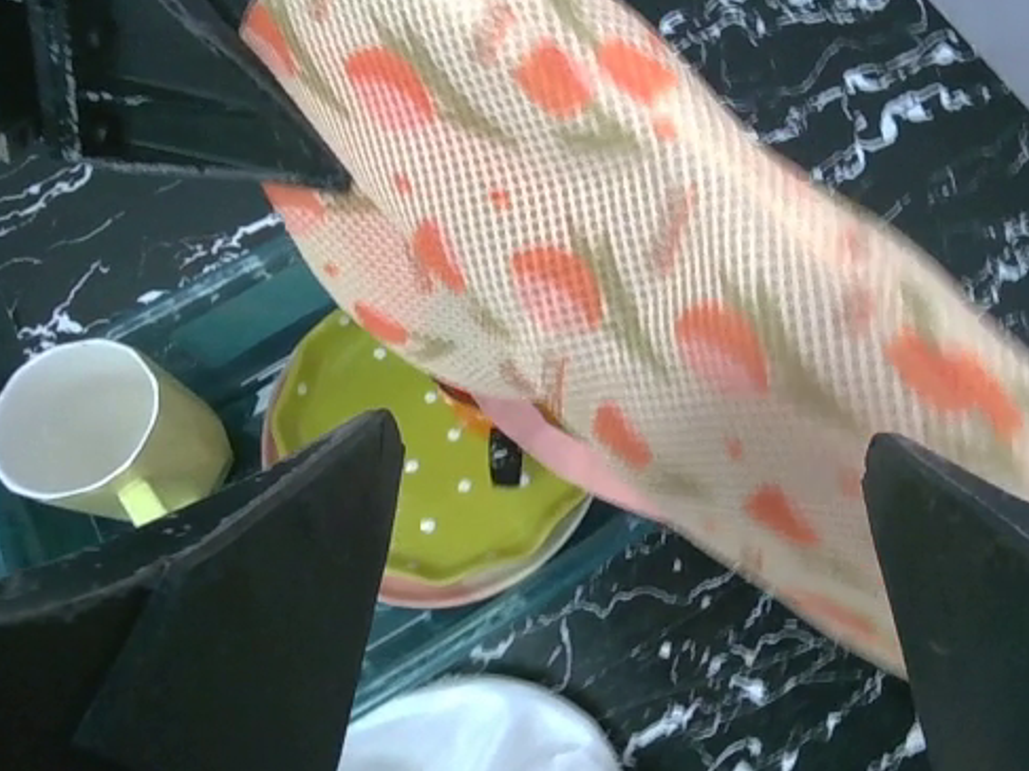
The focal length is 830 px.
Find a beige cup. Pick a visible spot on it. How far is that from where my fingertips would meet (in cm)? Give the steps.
Where the fingertips would meet: pixel (621, 448), depth ≈ 14.9 cm
Beige cup: pixel (96, 431), depth ≈ 42.0 cm
Ahead = object depth - fingertip depth = 42.0 - 14.9 = 27.1 cm
Right of the fingertips ≈ -27.3 cm
Down from the fingertips ≈ 2.8 cm
Distance = √(ahead² + right² + down²) = √(27.1² + (-27.3)² + 2.8²) = 38.6 cm
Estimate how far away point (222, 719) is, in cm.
8.6
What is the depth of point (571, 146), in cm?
19.1
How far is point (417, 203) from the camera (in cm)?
22.1
